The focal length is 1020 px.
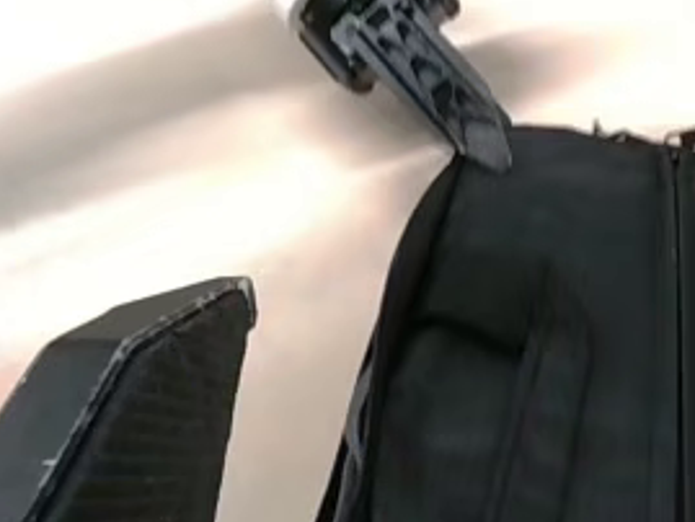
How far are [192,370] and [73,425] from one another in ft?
0.061

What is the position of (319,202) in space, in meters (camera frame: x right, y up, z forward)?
(-0.010, 0.023, 0.400)

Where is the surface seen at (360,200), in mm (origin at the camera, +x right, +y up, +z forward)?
(6, 24, 401)

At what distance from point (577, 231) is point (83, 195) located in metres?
0.187

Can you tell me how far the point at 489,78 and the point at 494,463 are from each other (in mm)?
225

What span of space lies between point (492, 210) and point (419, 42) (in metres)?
0.073

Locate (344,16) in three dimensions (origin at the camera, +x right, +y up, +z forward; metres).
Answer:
(0.000, 0.091, 0.383)

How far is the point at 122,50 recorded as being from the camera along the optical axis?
1.528 ft

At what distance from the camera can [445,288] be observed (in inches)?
12.91

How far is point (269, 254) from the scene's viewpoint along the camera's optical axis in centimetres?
38.2

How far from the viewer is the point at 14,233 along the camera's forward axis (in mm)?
391

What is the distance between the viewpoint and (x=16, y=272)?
37.8 cm

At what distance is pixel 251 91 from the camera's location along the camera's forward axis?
0.446m

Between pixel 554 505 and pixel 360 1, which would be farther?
pixel 360 1

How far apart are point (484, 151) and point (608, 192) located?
0.157ft

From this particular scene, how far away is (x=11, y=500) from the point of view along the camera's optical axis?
6.9cm

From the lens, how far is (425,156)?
0.417 meters

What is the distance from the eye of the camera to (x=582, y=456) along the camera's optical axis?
0.283 metres

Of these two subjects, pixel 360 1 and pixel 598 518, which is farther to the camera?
pixel 360 1

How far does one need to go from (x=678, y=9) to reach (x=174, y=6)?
25.0 centimetres
